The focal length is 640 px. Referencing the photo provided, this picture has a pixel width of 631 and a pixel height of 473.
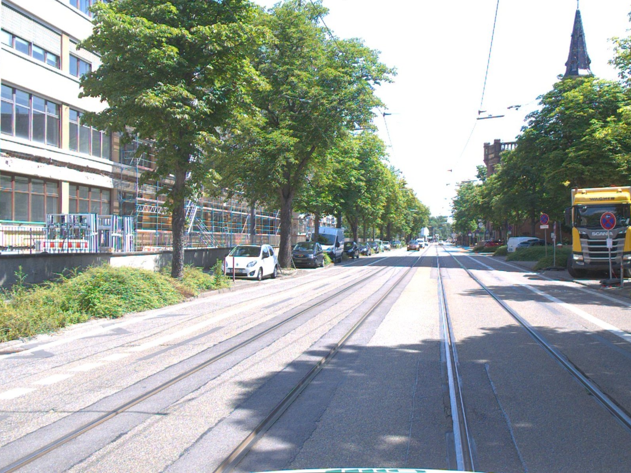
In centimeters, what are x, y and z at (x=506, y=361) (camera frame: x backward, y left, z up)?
(-801, -244, -151)

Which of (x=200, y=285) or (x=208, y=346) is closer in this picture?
(x=208, y=346)

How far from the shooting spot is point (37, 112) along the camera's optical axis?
3462 cm

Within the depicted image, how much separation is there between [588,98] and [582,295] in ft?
67.1

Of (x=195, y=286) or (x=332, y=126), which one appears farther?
(x=332, y=126)

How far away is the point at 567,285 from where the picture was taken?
22098 mm

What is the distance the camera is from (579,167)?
33.8 meters

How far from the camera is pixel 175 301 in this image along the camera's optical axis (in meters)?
16.9

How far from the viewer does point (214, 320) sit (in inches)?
499

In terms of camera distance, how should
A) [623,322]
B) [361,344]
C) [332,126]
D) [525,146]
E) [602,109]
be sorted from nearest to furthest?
1. [361,344]
2. [623,322]
3. [332,126]
4. [602,109]
5. [525,146]

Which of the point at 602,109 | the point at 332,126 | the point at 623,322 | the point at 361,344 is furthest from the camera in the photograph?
the point at 602,109

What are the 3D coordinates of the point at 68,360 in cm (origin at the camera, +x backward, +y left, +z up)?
(-879, 335, -160)

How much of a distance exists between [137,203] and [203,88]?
22147 millimetres

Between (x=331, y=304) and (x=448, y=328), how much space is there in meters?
4.68

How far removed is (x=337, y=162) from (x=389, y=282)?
68.4 ft

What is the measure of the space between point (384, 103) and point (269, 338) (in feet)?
71.5

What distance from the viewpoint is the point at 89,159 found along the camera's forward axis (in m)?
39.3

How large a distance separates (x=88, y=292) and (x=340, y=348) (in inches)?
278

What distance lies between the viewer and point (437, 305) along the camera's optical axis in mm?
15055

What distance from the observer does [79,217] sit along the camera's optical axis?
3552cm

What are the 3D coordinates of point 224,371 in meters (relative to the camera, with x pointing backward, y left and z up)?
(-7.67, 1.08, -1.54)

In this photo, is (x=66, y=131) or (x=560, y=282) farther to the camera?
(x=66, y=131)

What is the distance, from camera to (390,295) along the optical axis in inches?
714
